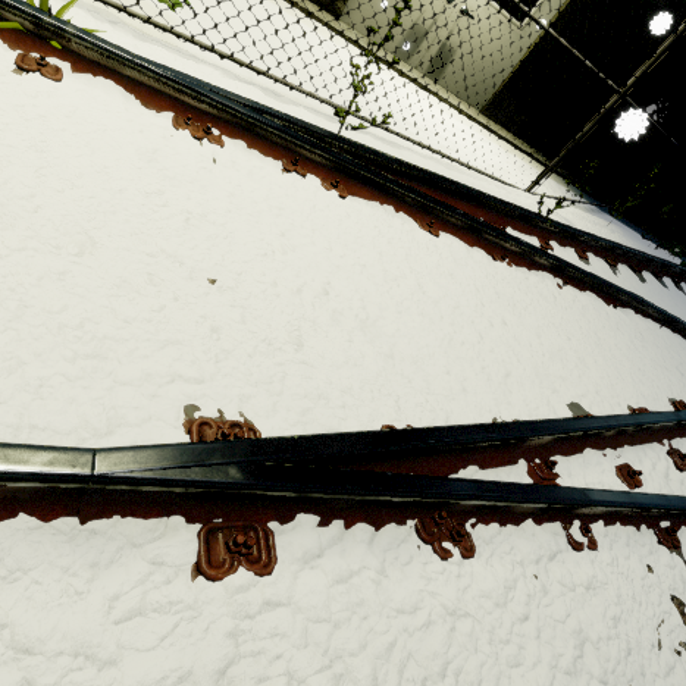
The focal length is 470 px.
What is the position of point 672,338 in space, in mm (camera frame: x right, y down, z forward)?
(3328, -52, 4807)

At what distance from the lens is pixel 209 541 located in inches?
46.6

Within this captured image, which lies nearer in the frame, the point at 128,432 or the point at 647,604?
the point at 128,432

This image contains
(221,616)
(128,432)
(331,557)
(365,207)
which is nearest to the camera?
(221,616)

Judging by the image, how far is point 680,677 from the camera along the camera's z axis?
6.24ft

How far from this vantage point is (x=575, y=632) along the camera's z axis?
1714mm

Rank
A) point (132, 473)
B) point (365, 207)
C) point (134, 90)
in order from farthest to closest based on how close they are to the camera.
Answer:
1. point (365, 207)
2. point (134, 90)
3. point (132, 473)

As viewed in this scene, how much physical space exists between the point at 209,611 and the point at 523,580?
1160 millimetres

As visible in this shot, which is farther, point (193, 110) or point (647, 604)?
point (193, 110)

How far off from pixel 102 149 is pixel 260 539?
1727 mm

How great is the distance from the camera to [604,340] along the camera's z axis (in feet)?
12.3

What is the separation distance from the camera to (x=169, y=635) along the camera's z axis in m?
1.04

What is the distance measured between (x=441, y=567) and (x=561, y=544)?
0.69m

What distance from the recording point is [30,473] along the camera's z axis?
3.04 feet

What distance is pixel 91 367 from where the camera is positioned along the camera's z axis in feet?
4.38

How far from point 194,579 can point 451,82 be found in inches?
342

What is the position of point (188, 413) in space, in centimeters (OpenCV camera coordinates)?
(-46, 21, 141)

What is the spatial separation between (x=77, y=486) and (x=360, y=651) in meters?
0.84

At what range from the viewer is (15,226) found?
59.0 inches

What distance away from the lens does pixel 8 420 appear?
43.6 inches

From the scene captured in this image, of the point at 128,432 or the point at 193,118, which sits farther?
the point at 193,118

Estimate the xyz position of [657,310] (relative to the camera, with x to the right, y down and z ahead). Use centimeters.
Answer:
(314, -33, 474)

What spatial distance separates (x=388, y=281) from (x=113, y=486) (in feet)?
6.06
